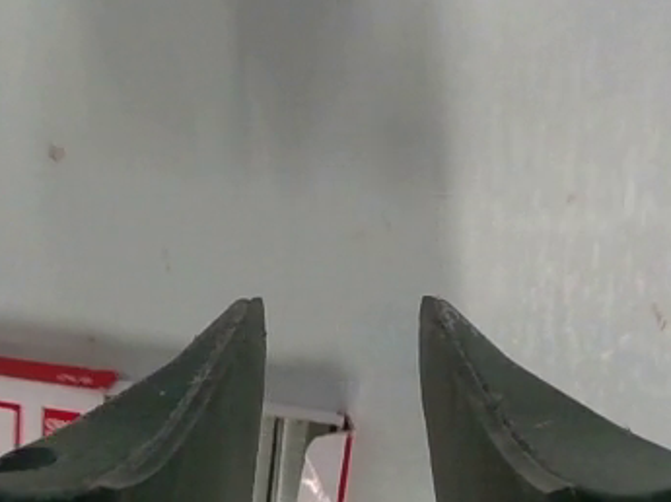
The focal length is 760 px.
How far apart are pixel (300, 259) and pixel (228, 384) in real space, point to point in cm? Answer in JSON.
=> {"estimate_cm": 7.5}
Is it pixel (172, 415) or pixel (281, 84) that's closer to the camera? Answer in JSON.
=> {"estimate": "pixel (172, 415)"}
the depth at pixel (300, 259) in cm? Answer in JSON.
=> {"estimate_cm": 17.7}
